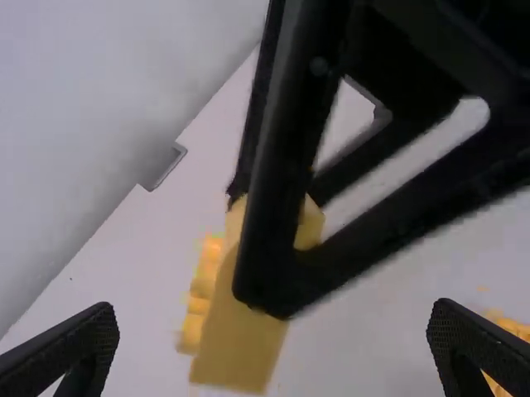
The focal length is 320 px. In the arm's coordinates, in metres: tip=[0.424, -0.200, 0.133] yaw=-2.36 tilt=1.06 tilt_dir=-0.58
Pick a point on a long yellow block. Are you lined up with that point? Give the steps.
Long yellow block: at (241, 339)
Where the gripper would land if lowered straight down: (273, 318)
Offset right in the picture ≈ -0.005 m
Offset up in the picture ≈ -0.008 m
Picture right, in the arm's axes = (cos(yaw), sin(yaw)) = (cos(-2.36), sin(-2.36)) = (-0.710, -0.704)
Picture up, in the arm's axes = (-sin(yaw), cos(yaw)) = (0.704, -0.710)
Move = offset right · picture right + offset up · picture up = -0.005 · (-0.710, -0.704) + (-0.008) · (0.704, -0.710) = (-0.002, 0.009) m
Target = tip + move = (0.424, -0.200) + (-0.002, 0.009) = (0.422, -0.191) m
Distance to move = √((-0.002)² + 0.009²) = 0.009 m
Lined up (within 0.02 m)? 0.009 < 0.02, so yes
